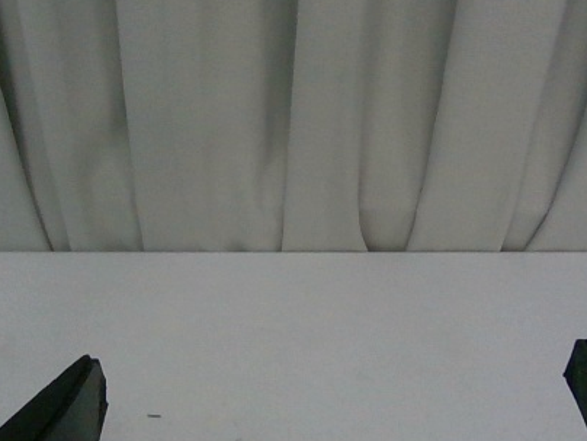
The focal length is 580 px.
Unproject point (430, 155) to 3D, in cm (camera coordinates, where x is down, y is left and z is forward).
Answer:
(-5.9, -12.4, 53.2)

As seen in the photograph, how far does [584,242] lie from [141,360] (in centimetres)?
46.0

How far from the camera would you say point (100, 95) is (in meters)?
0.499

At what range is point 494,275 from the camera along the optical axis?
58.5cm

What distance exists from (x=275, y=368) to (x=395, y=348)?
0.105m

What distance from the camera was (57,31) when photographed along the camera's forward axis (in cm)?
45.8

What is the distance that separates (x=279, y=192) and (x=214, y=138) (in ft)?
0.285

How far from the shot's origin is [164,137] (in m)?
0.510

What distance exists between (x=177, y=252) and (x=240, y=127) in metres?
0.167

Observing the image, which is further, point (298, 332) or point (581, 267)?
point (581, 267)

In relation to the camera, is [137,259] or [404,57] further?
[137,259]

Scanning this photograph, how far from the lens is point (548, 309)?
0.541 m

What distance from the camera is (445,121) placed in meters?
0.506

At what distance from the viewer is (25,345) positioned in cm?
48.0

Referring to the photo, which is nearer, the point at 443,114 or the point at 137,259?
the point at 443,114

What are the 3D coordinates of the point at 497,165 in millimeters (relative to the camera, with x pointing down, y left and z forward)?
(-50, -185, 535)

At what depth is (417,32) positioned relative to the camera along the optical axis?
48.3cm

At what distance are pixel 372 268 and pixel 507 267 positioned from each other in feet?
0.454

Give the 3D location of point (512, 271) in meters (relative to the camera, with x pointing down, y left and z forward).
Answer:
(0.051, -0.220, 0.593)

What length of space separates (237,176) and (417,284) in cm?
20.3

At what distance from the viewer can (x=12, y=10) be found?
0.457 metres
